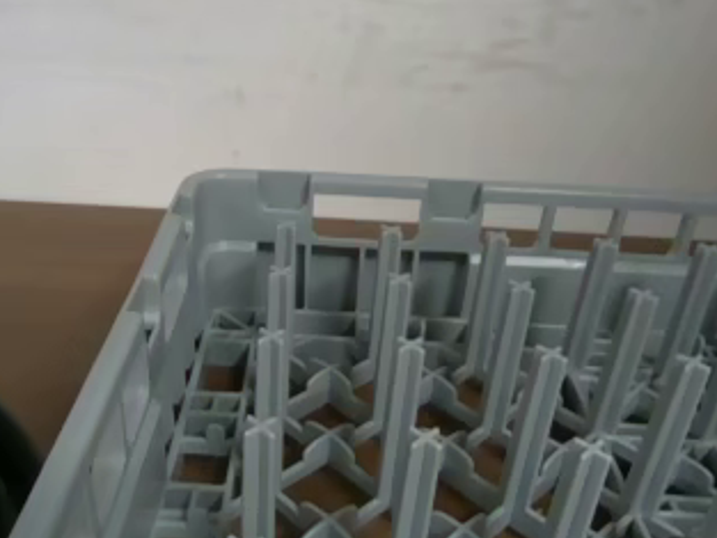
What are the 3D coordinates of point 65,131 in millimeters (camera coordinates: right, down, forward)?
(-241, -113, 591)

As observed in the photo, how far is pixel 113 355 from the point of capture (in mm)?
250

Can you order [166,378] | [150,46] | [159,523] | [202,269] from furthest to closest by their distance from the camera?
[150,46] > [202,269] > [166,378] > [159,523]

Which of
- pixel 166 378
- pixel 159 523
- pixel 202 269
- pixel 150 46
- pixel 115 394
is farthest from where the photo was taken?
pixel 150 46

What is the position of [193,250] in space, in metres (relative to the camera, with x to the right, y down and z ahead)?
(-0.089, -0.010, 0.394)

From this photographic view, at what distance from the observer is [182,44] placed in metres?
0.565

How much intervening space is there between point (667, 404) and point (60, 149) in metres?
0.495

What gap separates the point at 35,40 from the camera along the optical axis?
55.8cm

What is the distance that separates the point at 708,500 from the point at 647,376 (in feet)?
0.283

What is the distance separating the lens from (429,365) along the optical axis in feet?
1.393

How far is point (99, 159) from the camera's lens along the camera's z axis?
0.603 meters

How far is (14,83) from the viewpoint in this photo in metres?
0.572

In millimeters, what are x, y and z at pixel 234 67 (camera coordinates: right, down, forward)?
(-97, -155, 574)

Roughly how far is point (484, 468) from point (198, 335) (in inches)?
6.80

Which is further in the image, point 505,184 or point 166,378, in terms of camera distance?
point 505,184

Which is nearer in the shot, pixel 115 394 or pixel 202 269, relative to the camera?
pixel 115 394

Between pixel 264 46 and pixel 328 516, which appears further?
pixel 264 46

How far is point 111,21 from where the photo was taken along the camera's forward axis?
0.555 meters

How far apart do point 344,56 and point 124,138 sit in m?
0.189

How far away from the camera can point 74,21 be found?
55.4 cm

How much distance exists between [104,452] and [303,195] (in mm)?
222

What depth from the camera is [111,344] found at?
0.256 meters

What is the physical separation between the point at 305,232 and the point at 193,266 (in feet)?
0.233
